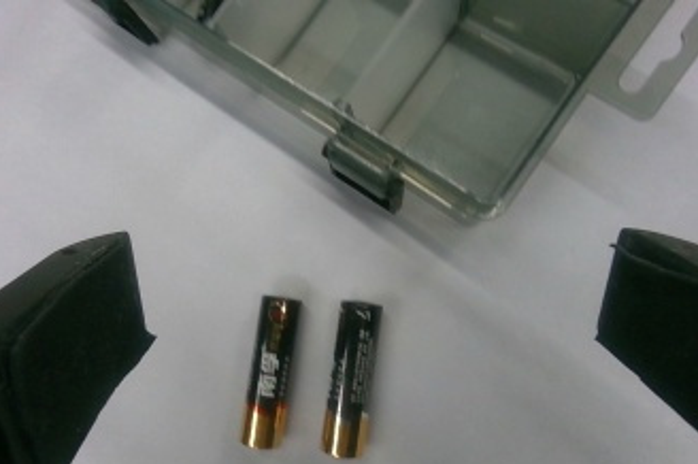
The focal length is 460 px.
width of the black-and-gold AA battery @ (277,320)? -> Width-wise, the black-and-gold AA battery @ (277,320) comes in at 12 mm.
What would the black-and-gold AA battery @ (277,320) measure tip to tip? -> The maximum extent of the black-and-gold AA battery @ (277,320) is roughly 48 mm.
